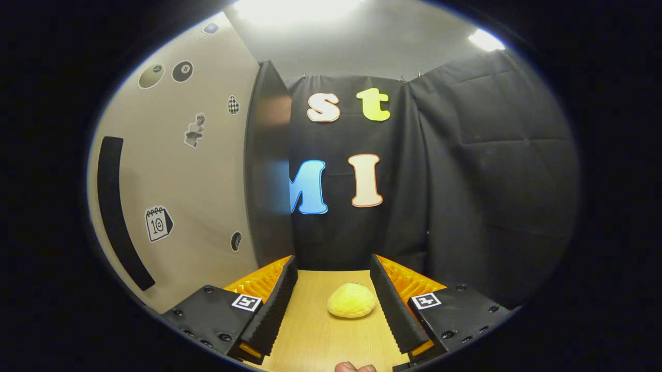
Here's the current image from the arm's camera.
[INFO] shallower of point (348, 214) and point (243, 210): point (243, 210)
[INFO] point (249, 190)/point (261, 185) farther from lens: point (261, 185)
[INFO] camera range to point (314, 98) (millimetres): 793
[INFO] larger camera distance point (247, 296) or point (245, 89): point (245, 89)
